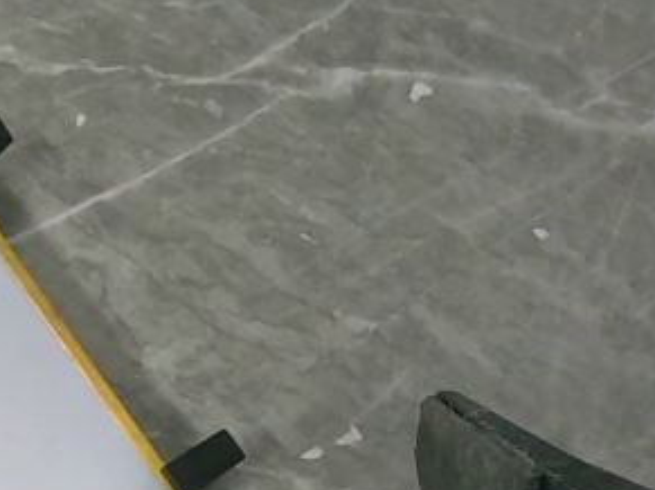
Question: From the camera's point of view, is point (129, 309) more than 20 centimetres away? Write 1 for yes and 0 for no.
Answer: 1

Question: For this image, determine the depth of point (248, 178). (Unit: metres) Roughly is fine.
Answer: 0.36 metres

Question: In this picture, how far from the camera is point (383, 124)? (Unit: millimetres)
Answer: 376 millimetres

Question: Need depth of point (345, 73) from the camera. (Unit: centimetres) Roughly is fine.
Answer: 38 centimetres

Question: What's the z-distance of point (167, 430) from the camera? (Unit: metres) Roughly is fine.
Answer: 0.32 metres

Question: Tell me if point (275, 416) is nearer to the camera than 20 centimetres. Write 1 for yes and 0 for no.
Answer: 0

